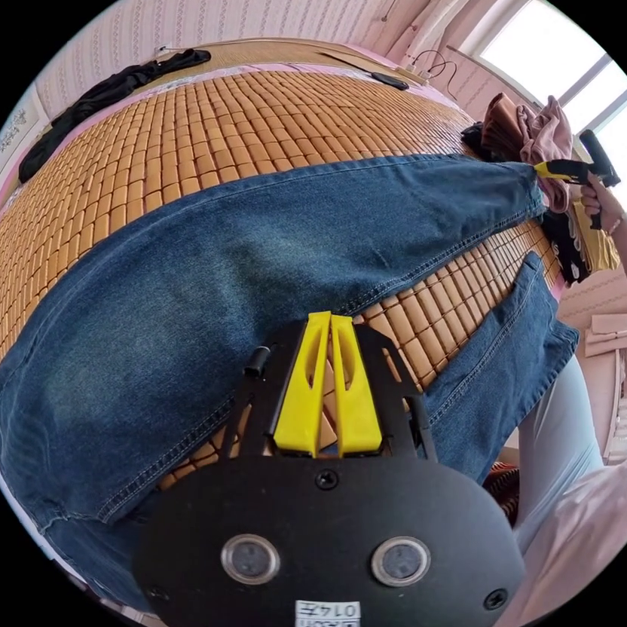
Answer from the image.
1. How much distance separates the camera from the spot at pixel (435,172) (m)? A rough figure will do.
Depth: 0.28m.
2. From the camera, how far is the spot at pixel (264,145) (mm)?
232mm or so.
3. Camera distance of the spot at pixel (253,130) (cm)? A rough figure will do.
About 24cm from the camera.
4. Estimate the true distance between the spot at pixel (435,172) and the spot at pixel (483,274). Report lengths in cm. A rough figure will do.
Roughly 19cm in a straight line.
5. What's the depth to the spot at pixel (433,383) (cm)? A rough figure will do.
Somewhere near 18cm.
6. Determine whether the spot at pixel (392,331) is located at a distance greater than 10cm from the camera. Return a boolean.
true
